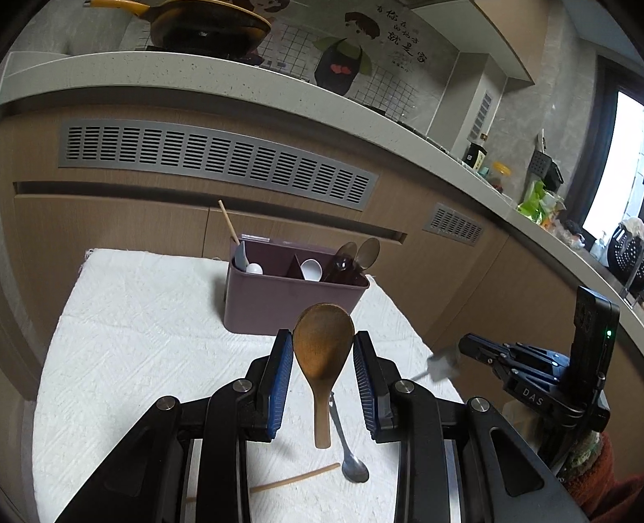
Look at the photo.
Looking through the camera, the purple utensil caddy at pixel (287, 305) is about 32.4 cm away.
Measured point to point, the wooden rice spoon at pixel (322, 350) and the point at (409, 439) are 7.1 cm apart.
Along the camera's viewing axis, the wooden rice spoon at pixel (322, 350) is 11.9 cm out.
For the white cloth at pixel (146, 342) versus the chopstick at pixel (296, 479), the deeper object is the white cloth.
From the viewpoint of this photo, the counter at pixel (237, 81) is 27.8 cm away.
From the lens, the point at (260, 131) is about 35.8 cm away.
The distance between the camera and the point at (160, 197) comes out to 35.9 cm.
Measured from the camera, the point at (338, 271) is 39.2 cm away.
